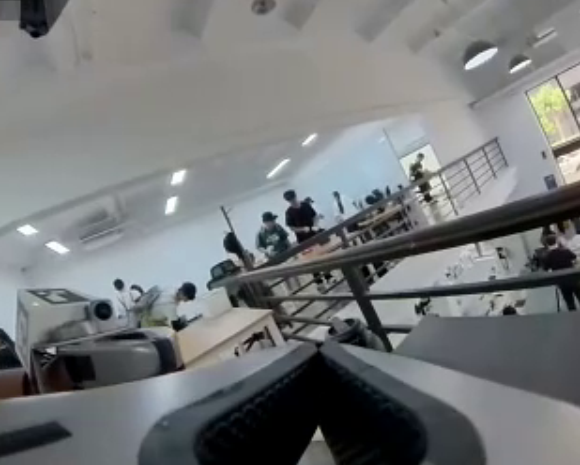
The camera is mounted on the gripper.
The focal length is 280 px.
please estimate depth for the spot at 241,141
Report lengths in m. 2.66 meters
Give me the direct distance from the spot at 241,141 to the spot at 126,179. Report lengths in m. 1.09 meters
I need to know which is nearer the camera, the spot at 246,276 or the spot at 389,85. the spot at 246,276
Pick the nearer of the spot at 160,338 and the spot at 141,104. the spot at 160,338
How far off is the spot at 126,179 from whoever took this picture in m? 2.16 meters
